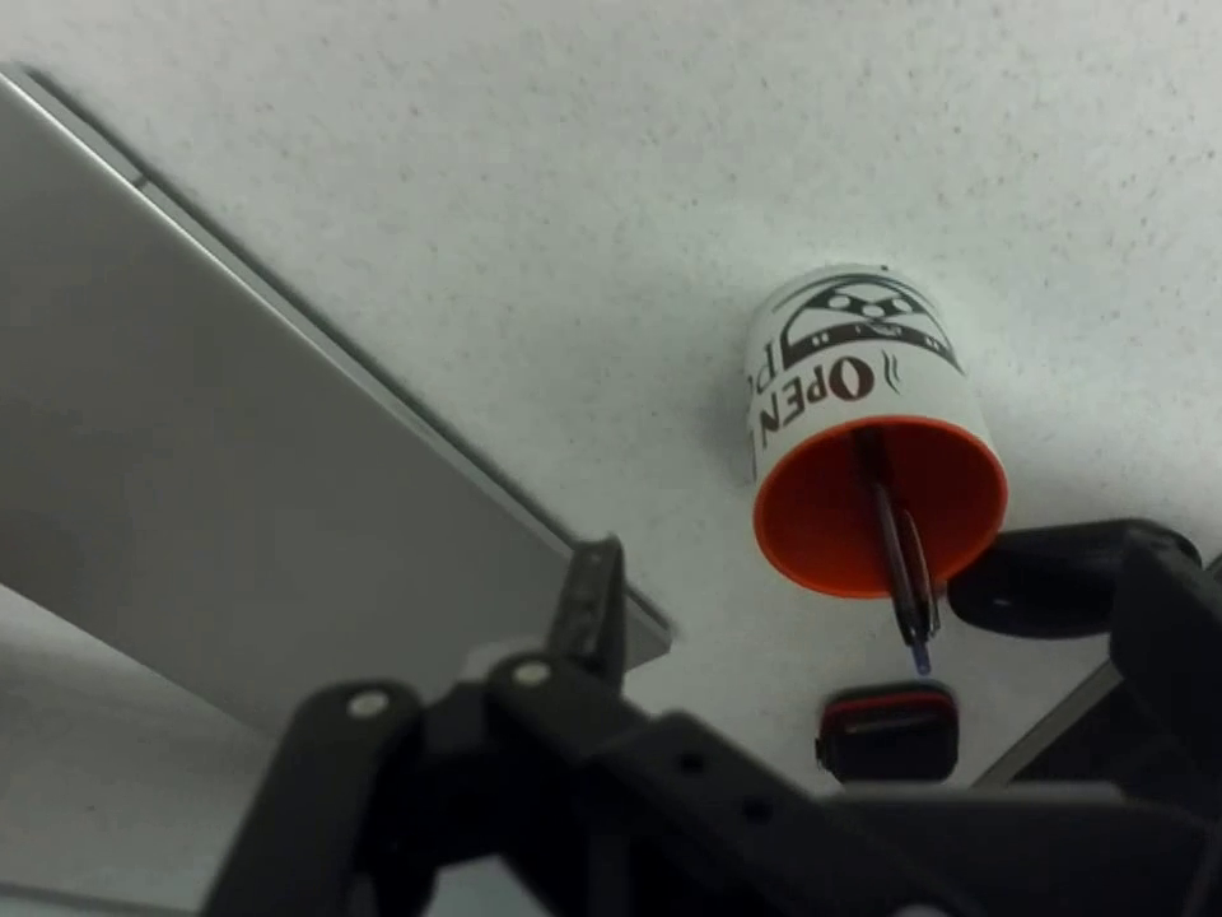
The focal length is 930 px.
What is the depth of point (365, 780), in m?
0.10
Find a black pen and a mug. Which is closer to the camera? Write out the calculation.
Black pen: pixel (898, 563), depth ≈ 32.2 cm
Mug: pixel (861, 399), depth ≈ 28.2 cm
Depths: 28.2 < 32.2
Answer: mug
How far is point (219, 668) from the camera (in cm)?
48.5
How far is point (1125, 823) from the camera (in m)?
0.09
